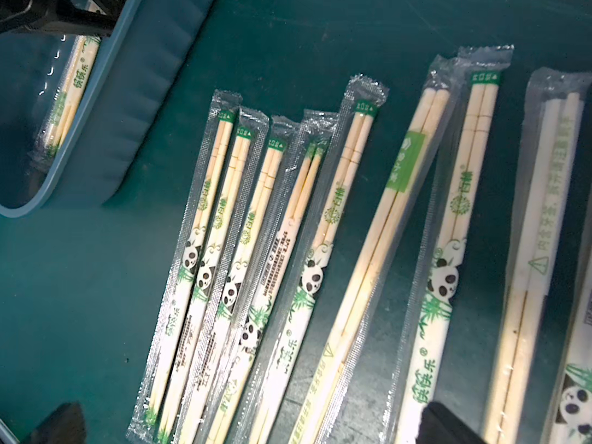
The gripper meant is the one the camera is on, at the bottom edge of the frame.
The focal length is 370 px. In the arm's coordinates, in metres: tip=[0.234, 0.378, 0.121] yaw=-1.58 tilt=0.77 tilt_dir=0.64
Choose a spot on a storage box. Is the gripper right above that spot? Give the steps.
Storage box: at (168, 55)
Where the gripper would land: (353, 359)
Gap right in the image ≈ -0.109 m
Gap up in the image ≈ 0.174 m
Image right, in the arm's axes = (cos(yaw), sin(yaw)) = (cos(-1.58), sin(-1.58)) = (-0.009, -1.000)
Image up, in the arm's axes = (-sin(yaw), cos(yaw)) = (1.000, -0.009)
Move = gap right × image right + gap up × image up = -0.109 × (-0.009, -1.000) + 0.174 × (1.000, -0.009) = (0.175, 0.107) m
New position = tip + move = (0.234, 0.378) + (0.175, 0.107) = (0.409, 0.485) m
Distance to move = √(0.175² + 0.107²) = 0.205 m
Lined up (within 0.02 m)? 0.205 ≥ 0.02, so no
